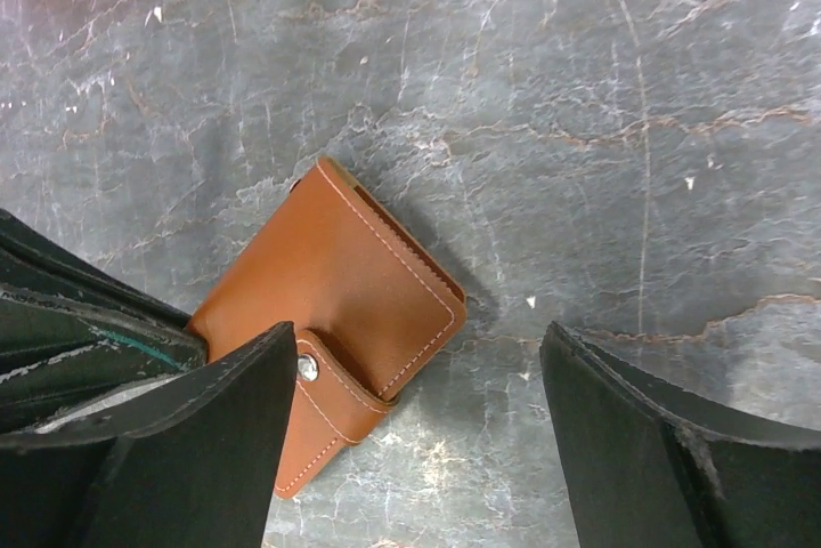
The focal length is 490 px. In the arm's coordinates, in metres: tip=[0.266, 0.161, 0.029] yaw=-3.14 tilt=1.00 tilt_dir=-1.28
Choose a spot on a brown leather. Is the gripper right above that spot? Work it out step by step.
Brown leather: pixel (334, 271)
Where the gripper would land: (424, 330)
Error right in the picture: about -0.032 m
Error up in the picture: about 0.019 m
Picture right, in the arm's axes = (cos(yaw), sin(yaw)) = (cos(-3.14), sin(-3.14)) = (-1.000, -0.002)
Picture up, in the arm's axes = (-sin(yaw), cos(yaw)) = (0.002, -1.000)
Move = error right * picture right + error up * picture up = -0.032 * (-1.000, -0.002) + 0.019 * (0.002, -1.000) = (0.032, -0.019) m
Goal = tip + move = (0.266, 0.161) + (0.032, -0.019) = (0.298, 0.142) m
Length of the move = sqrt(0.032^2 + (-0.019)^2) = 0.037 m
Lined up (within 0.02 m)? 0.037 >= 0.02, so no
